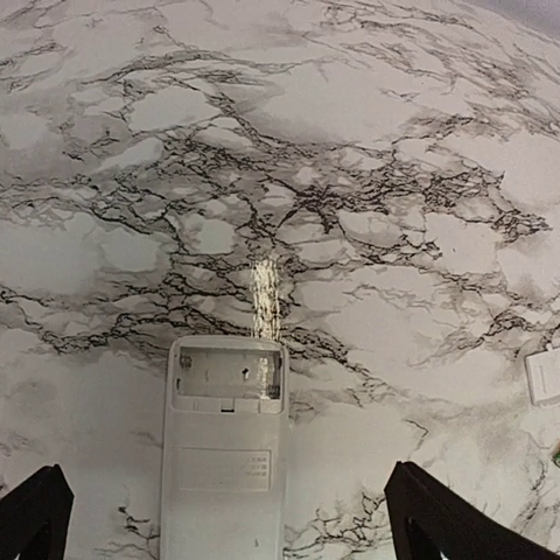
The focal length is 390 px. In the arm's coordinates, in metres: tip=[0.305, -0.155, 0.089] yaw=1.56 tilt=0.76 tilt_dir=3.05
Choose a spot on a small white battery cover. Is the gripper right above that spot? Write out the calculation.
Small white battery cover: pixel (555, 384)
Going straight down, the gripper lands at: (215, 462)
Error right in the image ~ 0.220 m
Error up in the image ~ 0.019 m
Image right, in the arm's axes = (cos(yaw), sin(yaw)) = (cos(1.56), sin(1.56)) = (0.011, 1.000)
Image up, in the arm's axes = (-sin(yaw), cos(yaw)) = (-1.000, 0.011)
Move = error right * image right + error up * image up = 0.220 * (0.011, 1.000) + 0.019 * (-1.000, 0.011) = (-0.017, 0.220) m
New position = tip + move = (0.305, -0.155) + (-0.017, 0.220) = (0.288, 0.065) m
Distance to move = sqrt((-0.017)**2 + 0.220**2) = 0.221 m
Lined up (within 0.02 m)? 0.221 >= 0.02, so no
